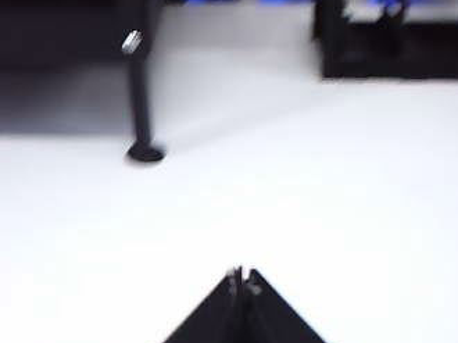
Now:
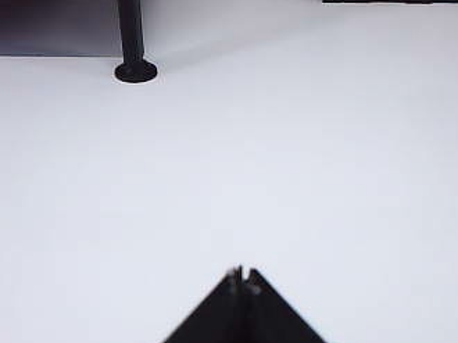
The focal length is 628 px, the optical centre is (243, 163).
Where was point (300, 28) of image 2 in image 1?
[299, 107]
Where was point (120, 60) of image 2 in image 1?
[130, 141]
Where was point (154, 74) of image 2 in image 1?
[164, 154]
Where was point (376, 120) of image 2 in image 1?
[369, 203]
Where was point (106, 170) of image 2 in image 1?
[115, 254]
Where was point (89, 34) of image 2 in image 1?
[101, 112]
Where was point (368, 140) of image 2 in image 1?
[360, 225]
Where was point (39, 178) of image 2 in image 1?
[54, 263]
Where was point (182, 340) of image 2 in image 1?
on the gripper
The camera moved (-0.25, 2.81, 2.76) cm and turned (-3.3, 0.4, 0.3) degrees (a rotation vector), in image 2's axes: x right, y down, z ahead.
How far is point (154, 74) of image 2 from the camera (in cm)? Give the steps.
In image 1: (164, 154)
Lens distortion: small
With the camera's turn undone = (164, 154) rotated by (3.3, -0.4, -0.3) degrees = (159, 118)
Parallax in y = 118 - 74 = 44 px
Pixels from centre = 118 - 163 = -45 px
Depth = (focal length · move down - pixels from centre · move ahead) / parallax = (628 · 2.81 - (-45) · 2.76) / 44 = (1764.68 - (-124.2)) / 44 = 1888.88 / 44 = 42.9 cm
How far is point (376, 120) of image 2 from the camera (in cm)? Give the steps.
In image 1: (369, 203)
Lens distortion: small
With the camera's turn undone = (369, 203) rotated by (3.3, -0.4, -0.3) degrees = (364, 166)
Parallax in y = 166 - 120 = 46 px
Pixels from centre = 166 - 163 = 3 px
Depth = (focal length · move down - pixels from centre · move ahead) / parallax = (628 · 2.81 - 3 · 2.76) / 46 = (1764.68 - 8.28) / 46 = 1756.4 / 46 = 38.2 cm
